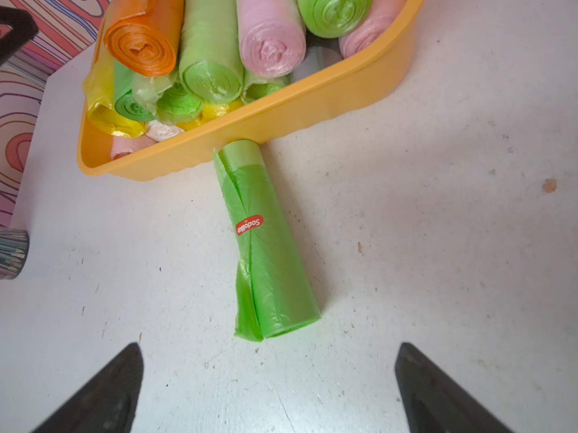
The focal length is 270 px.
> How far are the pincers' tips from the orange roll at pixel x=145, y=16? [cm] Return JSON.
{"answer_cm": 21.1}
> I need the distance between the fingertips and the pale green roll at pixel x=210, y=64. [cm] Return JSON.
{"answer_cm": 18.5}
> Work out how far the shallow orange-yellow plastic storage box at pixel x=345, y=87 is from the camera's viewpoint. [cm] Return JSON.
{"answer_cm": 17.7}
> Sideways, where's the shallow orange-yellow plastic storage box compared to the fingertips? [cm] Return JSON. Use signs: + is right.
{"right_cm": 4.8}
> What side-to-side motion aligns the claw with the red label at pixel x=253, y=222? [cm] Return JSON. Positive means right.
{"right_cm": -1.3}
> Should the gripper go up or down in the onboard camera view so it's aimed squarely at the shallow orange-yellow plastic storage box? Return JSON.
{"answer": "up"}
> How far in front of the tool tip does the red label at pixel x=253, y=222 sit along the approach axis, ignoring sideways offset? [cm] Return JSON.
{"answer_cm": 11.7}
